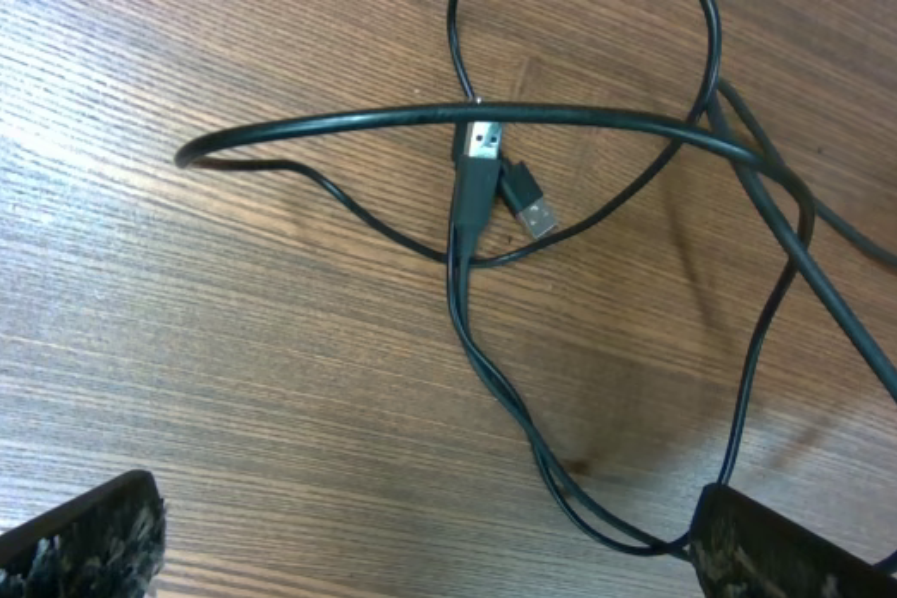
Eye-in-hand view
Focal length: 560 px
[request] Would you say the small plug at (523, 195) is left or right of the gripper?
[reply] right
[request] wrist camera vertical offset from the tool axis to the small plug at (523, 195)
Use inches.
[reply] up: 0.7
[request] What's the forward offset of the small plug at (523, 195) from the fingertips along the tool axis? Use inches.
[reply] 5.5
